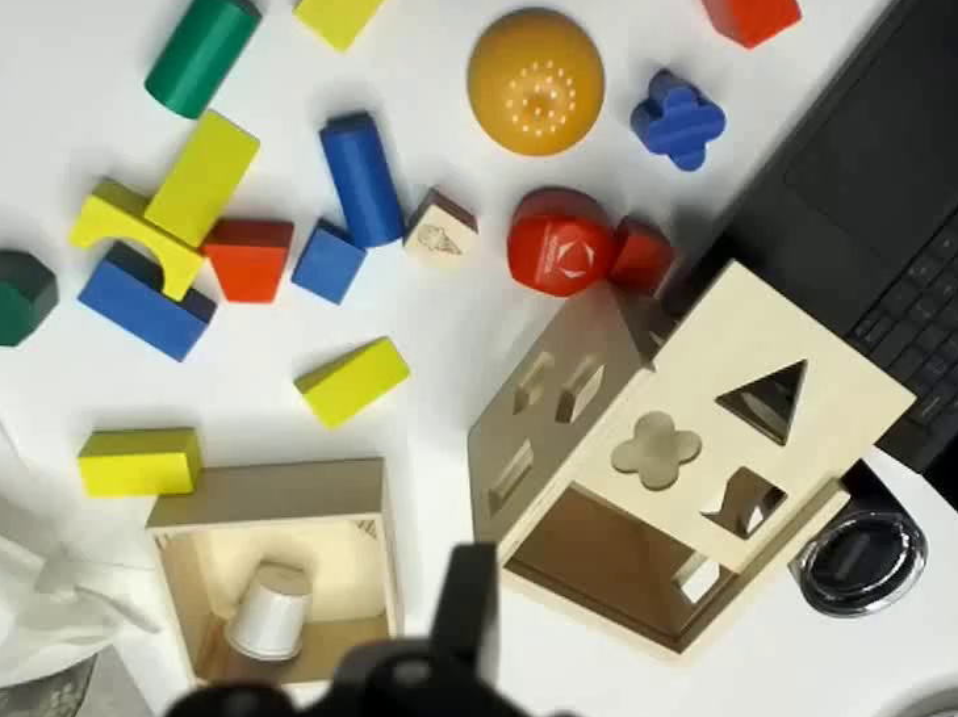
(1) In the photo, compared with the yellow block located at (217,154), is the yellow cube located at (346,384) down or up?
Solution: down
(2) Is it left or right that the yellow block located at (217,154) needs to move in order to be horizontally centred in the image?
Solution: right
